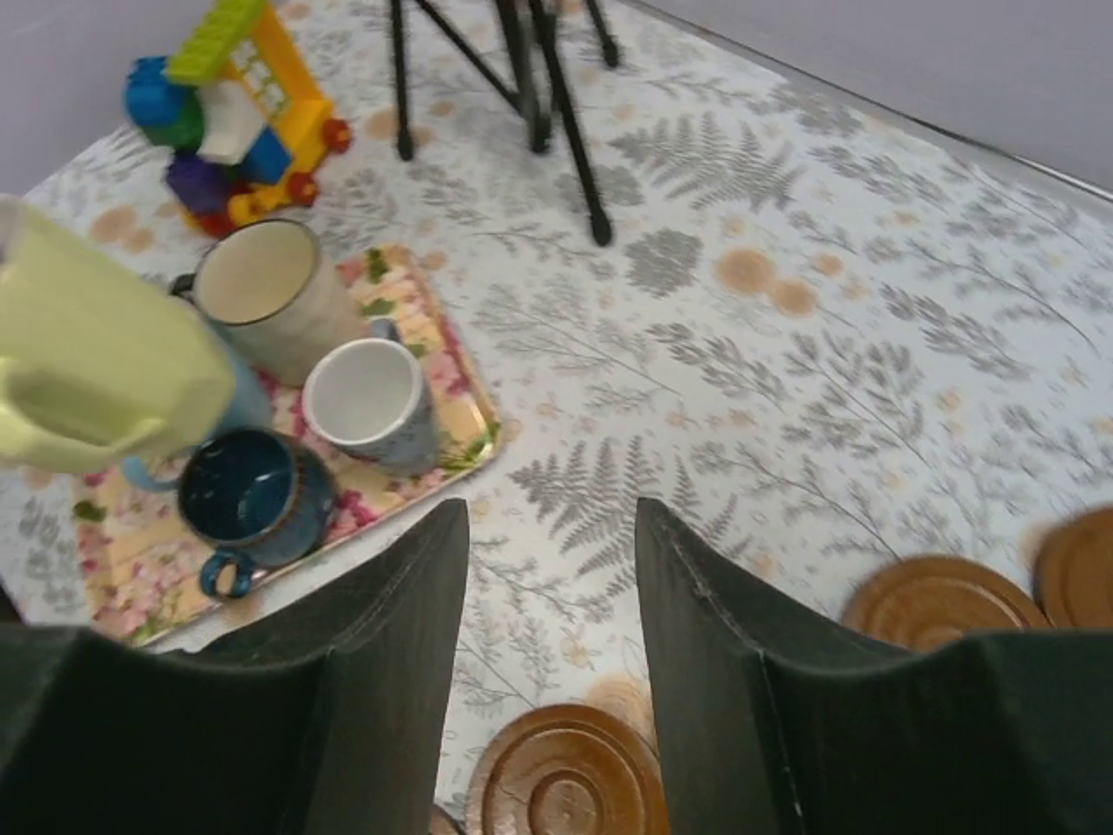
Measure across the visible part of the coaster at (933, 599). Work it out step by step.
Physical span ≈ 9.2 cm
Edge pixels: (845, 618), (1014, 585)
Apparent span = √((1014 − 845)² + (618 − 585)²) = 172 px
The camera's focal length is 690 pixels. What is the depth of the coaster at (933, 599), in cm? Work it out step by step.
Depth = focal length × physical span ÷ apparent span = 690 × 9.2 ÷ 172 = 36.9 cm
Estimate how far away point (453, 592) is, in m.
0.129
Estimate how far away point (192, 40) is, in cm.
49.0
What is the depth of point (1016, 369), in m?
0.430
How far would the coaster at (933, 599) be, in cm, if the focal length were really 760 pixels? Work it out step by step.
Depth = focal length × physical span ÷ apparent span = 760 × 9.2 ÷ 172 = 40.7 cm
